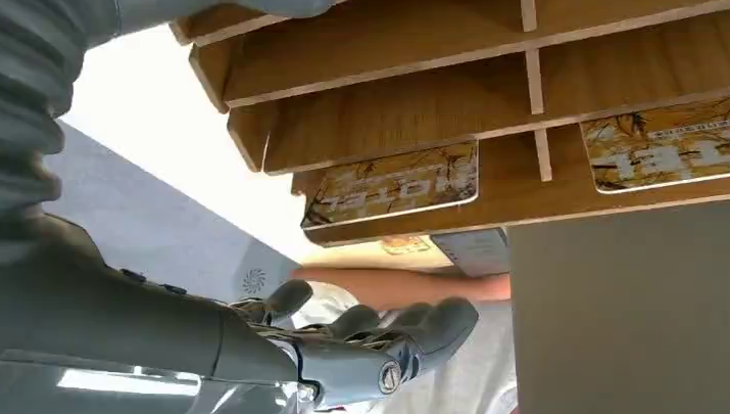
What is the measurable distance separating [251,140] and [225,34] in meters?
0.041

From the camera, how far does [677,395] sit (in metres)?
0.227

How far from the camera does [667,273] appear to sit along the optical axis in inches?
10.58

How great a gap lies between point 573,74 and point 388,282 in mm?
506

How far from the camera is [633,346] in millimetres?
250

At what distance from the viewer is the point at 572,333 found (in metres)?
0.267

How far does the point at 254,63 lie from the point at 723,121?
0.139m

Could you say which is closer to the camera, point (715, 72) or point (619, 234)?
point (715, 72)

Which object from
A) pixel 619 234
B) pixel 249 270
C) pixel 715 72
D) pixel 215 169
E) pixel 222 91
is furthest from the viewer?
pixel 249 270

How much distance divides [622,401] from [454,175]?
0.191 metres

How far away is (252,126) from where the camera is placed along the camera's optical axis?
0.551 ft

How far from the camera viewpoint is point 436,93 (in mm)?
156

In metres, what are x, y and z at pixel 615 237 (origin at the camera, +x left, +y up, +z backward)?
(-0.168, -0.021, -0.296)

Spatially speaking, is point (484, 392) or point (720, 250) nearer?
point (720, 250)

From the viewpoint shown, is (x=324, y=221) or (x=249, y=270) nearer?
(x=324, y=221)

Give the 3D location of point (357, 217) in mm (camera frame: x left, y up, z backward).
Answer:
(2, -3, -129)

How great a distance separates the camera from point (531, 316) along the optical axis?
283 mm

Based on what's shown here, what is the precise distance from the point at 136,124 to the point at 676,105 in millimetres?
340

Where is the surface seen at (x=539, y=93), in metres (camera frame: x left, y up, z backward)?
(-0.051, 0.033, -0.130)

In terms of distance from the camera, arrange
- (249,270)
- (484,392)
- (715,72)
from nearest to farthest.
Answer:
1. (715,72)
2. (484,392)
3. (249,270)

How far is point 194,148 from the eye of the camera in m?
0.369

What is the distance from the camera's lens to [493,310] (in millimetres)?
614

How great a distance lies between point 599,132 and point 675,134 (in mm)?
18
